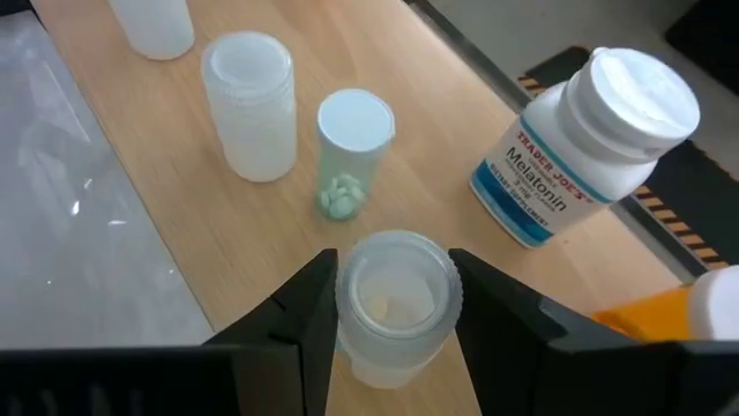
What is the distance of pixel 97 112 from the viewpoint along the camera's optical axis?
0.590 feet

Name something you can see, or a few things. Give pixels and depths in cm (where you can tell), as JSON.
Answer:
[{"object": "small pill bottle", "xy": [350, 150], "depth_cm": 12.0}, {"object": "clear bottle", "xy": [396, 303]}, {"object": "white Melatonin bottle", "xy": [583, 138], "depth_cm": 12.5}]

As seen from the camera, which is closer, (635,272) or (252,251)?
(252,251)

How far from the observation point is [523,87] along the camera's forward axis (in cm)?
165.7

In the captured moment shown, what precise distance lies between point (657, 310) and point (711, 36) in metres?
2.479

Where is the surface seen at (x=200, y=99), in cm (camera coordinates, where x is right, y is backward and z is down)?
(-8.6, -19.2, -5.5)

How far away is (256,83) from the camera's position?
0.130m

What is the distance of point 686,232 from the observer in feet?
4.721

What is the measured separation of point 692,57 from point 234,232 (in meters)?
2.590

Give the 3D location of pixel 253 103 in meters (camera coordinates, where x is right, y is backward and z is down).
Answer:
(-0.040, -0.132, -0.037)

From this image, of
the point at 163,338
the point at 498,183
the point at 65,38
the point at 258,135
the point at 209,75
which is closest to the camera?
the point at 209,75

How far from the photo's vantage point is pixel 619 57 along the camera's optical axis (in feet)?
0.411

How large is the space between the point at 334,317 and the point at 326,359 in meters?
0.011

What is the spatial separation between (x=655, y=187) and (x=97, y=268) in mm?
1845

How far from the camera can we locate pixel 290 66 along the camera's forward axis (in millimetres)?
133

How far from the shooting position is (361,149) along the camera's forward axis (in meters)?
0.120

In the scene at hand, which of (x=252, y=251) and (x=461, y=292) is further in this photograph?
(x=252, y=251)

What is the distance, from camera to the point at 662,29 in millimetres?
2006
